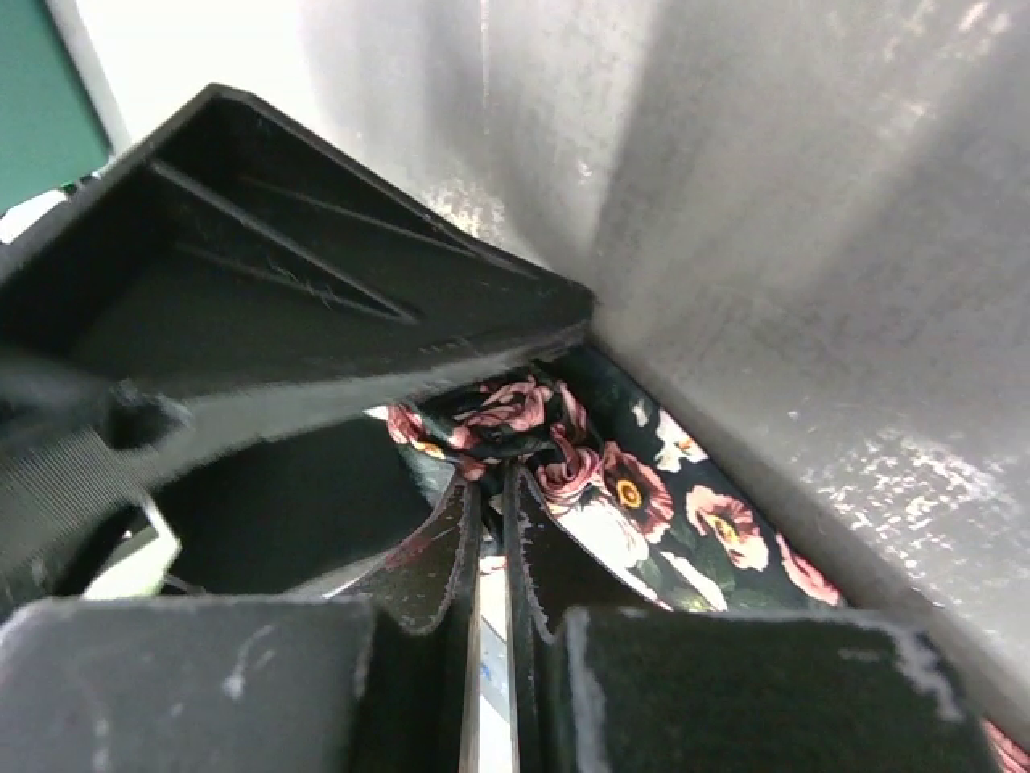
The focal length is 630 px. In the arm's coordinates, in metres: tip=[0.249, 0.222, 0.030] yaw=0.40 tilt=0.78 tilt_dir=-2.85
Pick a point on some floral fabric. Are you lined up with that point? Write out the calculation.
Floral fabric: pixel (628, 482)
Spot straight below the gripper: (564, 424)
Offset right in the image ≈ 0.025 m
Offset up in the image ≈ 0.006 m, after correcting for the viewing angle (in raw pixels, the point is below the landing spot)
Image right, in the arm's axes = (cos(yaw), sin(yaw)) = (cos(0.40), sin(0.40)) = (0.921, 0.389)
Image up, in the arm's axes = (-sin(yaw), cos(yaw)) = (-0.389, 0.921)
Move = offset right × image right + offset up × image up = 0.025 × (0.921, 0.389) + 0.006 × (-0.389, 0.921) = (0.021, 0.015) m
Target = tip + move = (0.249, 0.222) + (0.021, 0.015) = (0.270, 0.237) m
Distance to move = √(0.021² + 0.015²) = 0.026 m
Lined up (within 0.02 m)? 0.026 ≥ 0.02, so no
